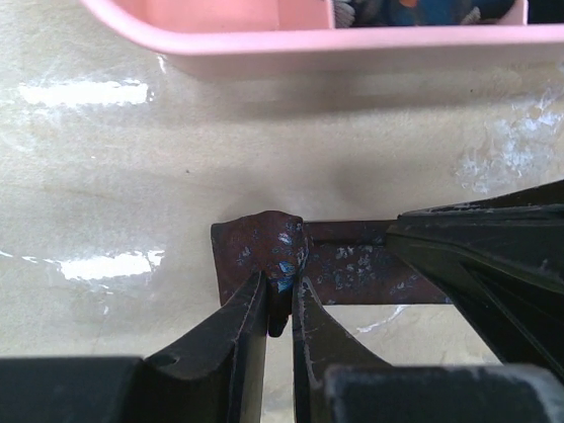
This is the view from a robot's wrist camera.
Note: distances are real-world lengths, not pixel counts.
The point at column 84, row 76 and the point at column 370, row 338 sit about 18.4 centimeters from each other.
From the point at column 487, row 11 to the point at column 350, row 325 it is 15.3 centimeters.
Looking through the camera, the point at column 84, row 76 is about 16.8 centimeters away.
